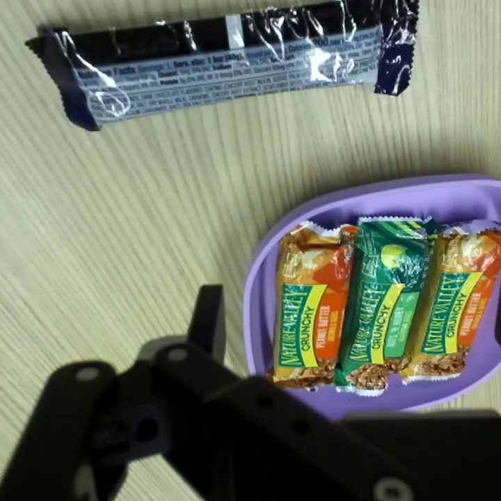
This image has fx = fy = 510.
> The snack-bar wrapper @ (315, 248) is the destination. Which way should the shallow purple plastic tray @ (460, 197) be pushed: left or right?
left
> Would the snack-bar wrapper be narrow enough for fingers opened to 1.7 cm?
Nope.
